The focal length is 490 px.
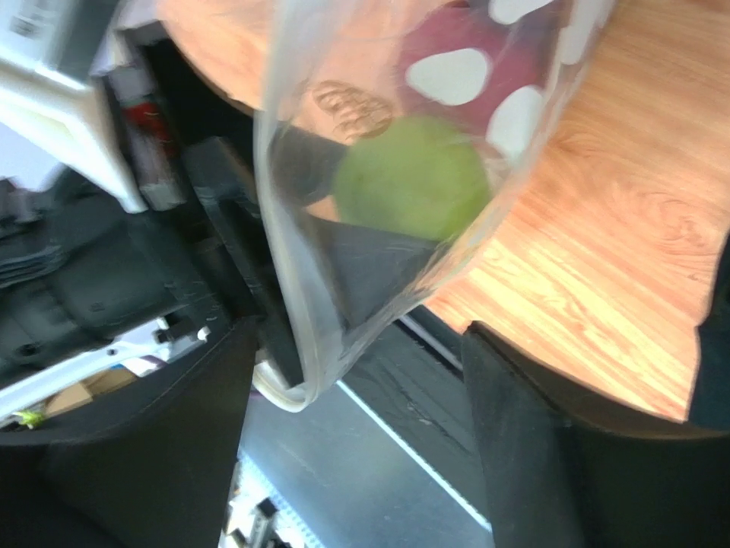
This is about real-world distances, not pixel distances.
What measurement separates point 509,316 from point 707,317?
129mm

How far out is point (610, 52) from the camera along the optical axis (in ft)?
0.850

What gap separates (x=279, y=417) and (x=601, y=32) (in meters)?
0.581

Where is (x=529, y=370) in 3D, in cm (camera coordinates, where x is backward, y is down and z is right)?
(-10.2, 2.0, 3.4)

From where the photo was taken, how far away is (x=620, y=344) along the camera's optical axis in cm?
31.5

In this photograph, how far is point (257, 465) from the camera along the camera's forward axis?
2.601 feet

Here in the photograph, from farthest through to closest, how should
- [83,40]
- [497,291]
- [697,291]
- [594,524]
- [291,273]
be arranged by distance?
[497,291], [697,291], [291,273], [83,40], [594,524]

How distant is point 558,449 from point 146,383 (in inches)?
3.01

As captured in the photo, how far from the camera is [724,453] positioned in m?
0.043

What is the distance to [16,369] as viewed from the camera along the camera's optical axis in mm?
162

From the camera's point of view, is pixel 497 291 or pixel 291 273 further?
pixel 497 291

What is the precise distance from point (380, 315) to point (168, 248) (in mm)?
84

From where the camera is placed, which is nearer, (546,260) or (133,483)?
(133,483)

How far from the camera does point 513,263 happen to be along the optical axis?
0.346m

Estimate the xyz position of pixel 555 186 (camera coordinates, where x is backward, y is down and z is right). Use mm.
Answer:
(-306, -55, 118)

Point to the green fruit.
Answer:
(411, 176)

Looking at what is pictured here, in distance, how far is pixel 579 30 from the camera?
256 mm

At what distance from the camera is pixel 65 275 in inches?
6.13
